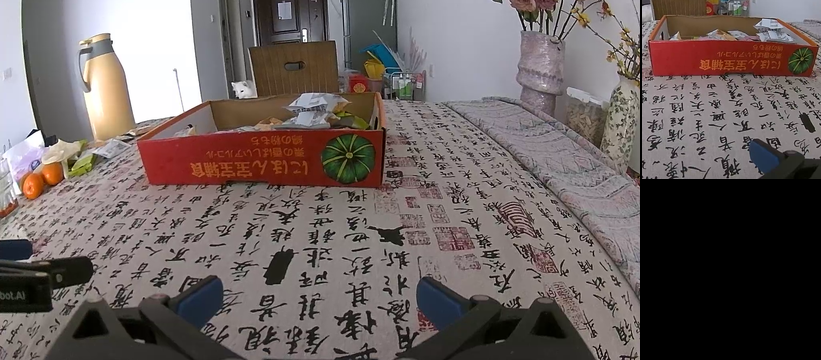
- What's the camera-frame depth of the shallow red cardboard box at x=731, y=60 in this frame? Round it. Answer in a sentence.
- Measured from the camera, the shallow red cardboard box at x=731, y=60 is 35 centimetres away.
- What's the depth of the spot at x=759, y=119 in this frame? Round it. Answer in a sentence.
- Measured from the camera, the spot at x=759, y=119 is 27 centimetres away.
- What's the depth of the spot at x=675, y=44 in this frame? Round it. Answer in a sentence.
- Measured from the camera, the spot at x=675, y=44 is 31 centimetres away.
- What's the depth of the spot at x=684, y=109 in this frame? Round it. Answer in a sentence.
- Measured from the camera, the spot at x=684, y=109 is 27 centimetres away.
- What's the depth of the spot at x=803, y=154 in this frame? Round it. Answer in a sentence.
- Measured from the camera, the spot at x=803, y=154 is 22 centimetres away.
